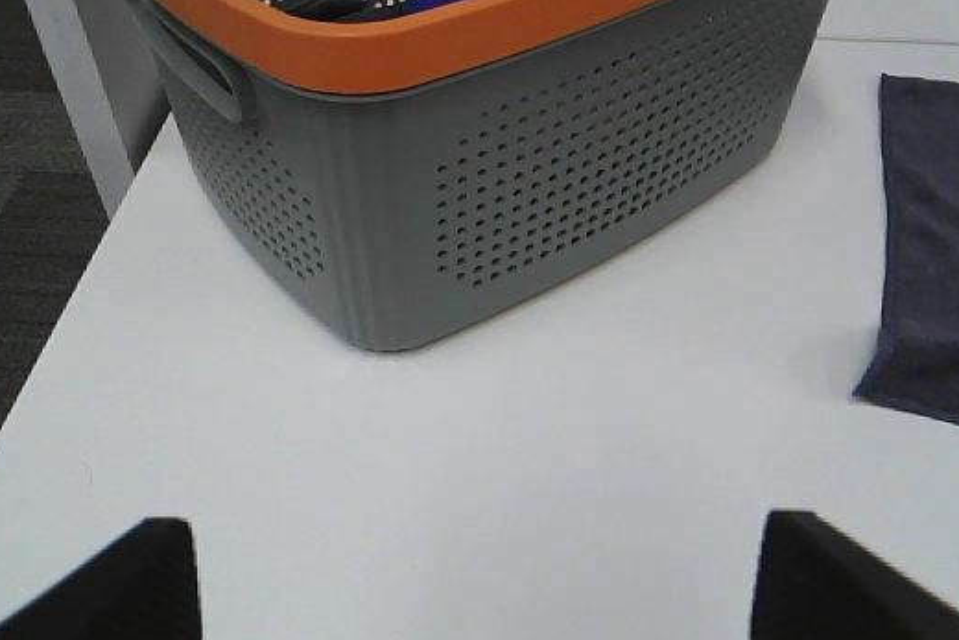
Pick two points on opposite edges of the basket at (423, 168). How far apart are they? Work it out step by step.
Real size ≈ 35.0 cm
Opposite edges: (187, 143), (771, 143)
Size in the image = 771 − 187 = 584 px
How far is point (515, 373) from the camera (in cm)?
47.3
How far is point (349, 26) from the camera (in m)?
0.326
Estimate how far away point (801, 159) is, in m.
0.596
